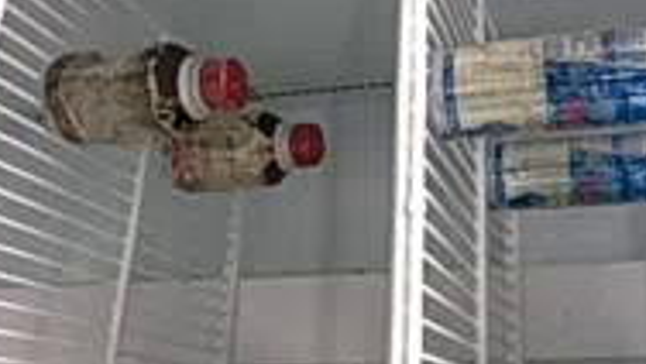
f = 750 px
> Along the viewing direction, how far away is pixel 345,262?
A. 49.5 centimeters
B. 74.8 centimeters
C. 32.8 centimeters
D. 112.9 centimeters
B
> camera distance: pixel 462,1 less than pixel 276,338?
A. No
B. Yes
B
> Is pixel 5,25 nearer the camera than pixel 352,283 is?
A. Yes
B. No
A
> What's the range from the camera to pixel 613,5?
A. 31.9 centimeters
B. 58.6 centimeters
B
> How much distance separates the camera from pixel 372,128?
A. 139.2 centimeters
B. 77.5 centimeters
B
